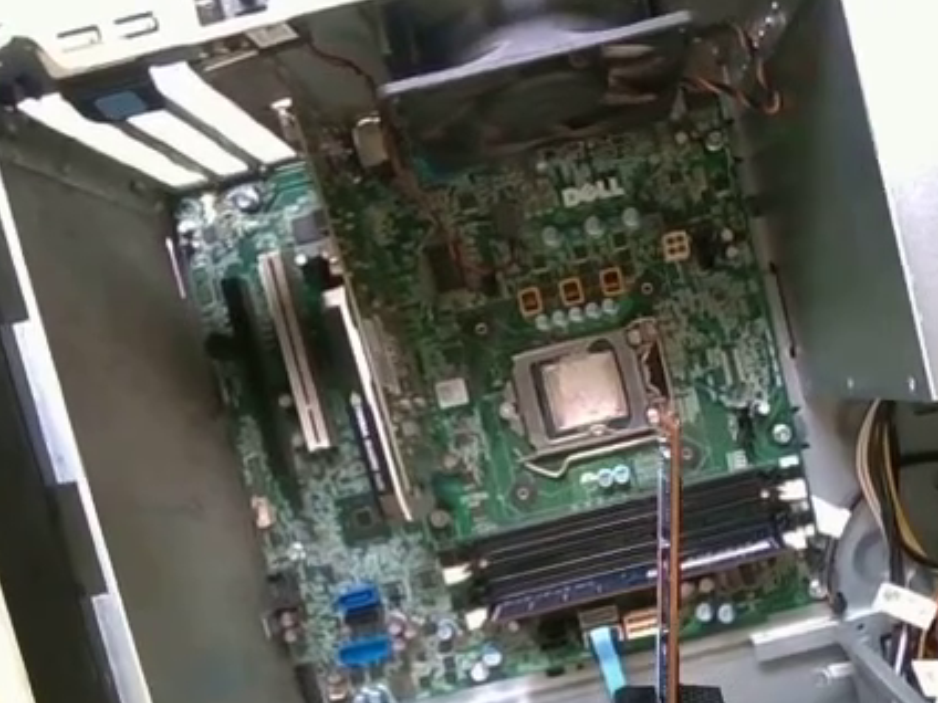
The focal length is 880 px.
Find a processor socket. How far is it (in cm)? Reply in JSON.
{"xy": [587, 392], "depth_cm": 38.3}
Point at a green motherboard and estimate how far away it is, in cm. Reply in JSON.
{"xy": [514, 288], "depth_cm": 38.3}
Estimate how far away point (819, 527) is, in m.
0.40
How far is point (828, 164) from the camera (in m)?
0.28
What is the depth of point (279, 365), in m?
0.38
